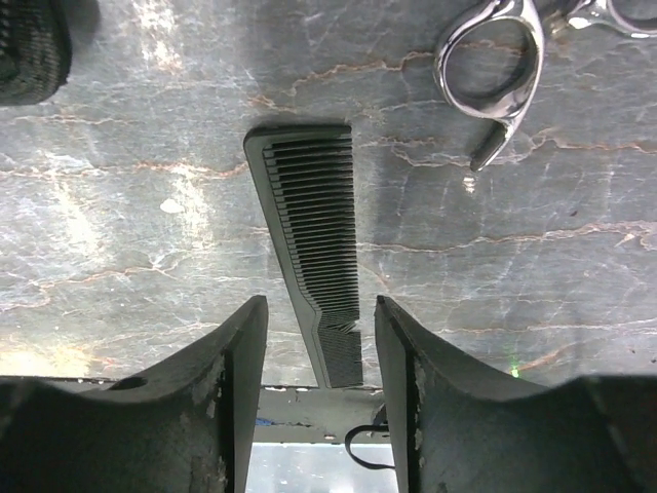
Q: Along the approach axis only, how far from the fingertips to the black comb located at x=302, y=166?
A: 0.4 inches
Q: How far should the hand move laterally to line up with the black comb located at x=302, y=166?
A: 0.2 inches to the left
